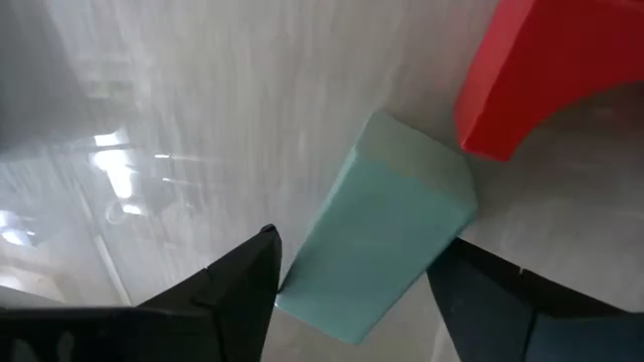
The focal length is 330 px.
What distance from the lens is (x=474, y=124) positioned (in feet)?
0.192

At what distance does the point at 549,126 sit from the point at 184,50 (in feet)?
0.342

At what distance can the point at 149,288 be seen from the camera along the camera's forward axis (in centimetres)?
16.6

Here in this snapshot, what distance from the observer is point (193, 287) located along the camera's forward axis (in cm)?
6.5

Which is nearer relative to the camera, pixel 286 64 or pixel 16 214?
pixel 286 64

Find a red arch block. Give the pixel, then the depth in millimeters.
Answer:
[528, 70], 53 millimeters

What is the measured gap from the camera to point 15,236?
0.175 m

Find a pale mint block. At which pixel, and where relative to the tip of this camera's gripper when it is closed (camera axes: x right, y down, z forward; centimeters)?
(378, 237), offset (0.3, -0.6, -3.2)

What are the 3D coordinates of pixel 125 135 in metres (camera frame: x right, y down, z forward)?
(-0.074, -0.018, 0.120)

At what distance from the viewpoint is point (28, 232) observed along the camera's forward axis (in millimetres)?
170

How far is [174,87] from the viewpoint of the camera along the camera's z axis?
0.105 meters

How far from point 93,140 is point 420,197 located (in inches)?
4.96

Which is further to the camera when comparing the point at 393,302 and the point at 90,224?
the point at 90,224

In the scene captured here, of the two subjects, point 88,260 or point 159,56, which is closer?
point 159,56

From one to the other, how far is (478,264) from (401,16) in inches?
2.47

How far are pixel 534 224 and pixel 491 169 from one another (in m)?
0.023

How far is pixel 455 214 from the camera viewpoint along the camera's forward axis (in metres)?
0.070

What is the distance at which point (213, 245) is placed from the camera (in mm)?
137

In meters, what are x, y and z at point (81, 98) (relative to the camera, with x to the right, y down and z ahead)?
(-0.089, -0.031, 0.117)
